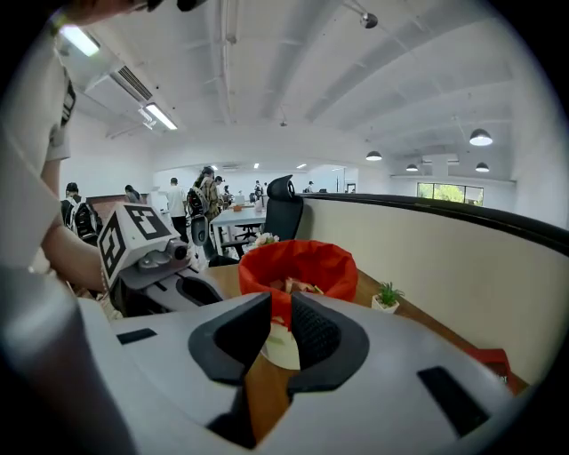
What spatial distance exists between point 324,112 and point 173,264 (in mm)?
4773

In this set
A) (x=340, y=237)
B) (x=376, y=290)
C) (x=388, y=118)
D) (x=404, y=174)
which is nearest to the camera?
(x=376, y=290)

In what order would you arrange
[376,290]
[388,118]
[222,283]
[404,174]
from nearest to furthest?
[376,290]
[222,283]
[388,118]
[404,174]

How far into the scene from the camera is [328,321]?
0.065 m

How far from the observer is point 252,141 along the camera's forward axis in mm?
3871

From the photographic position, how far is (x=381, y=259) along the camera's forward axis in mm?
379

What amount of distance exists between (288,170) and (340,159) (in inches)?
77.74

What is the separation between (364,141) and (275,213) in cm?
554.5

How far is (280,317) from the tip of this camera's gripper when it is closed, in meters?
0.053

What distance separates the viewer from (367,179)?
15.454ft

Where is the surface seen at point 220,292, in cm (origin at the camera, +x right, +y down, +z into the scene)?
(-7.8, 8.4, 14.8)

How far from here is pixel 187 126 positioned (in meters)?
3.016

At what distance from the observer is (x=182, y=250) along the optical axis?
0.143m

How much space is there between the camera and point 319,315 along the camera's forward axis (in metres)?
0.071

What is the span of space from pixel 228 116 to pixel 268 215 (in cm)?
377.9

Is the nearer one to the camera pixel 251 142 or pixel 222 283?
pixel 222 283

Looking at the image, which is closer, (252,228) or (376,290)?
(376,290)

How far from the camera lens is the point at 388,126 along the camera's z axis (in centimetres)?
317.2

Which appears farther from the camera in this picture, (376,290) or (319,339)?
(376,290)

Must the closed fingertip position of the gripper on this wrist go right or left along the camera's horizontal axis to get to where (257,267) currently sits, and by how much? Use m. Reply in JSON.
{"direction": "left", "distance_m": 0.039}

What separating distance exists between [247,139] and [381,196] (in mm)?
4565

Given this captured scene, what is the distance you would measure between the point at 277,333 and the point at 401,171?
713.6 centimetres

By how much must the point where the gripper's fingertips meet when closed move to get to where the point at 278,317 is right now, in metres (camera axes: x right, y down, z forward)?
(0.003, 0.048, 0.023)

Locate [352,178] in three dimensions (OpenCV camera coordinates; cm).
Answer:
(278.2, -188.8, 485.3)

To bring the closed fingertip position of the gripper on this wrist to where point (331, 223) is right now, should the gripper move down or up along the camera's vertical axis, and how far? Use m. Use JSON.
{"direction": "up", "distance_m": 0.063}

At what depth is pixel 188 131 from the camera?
3.337 meters

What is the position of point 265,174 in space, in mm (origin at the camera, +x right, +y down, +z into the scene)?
(-664, -1949, 4942)
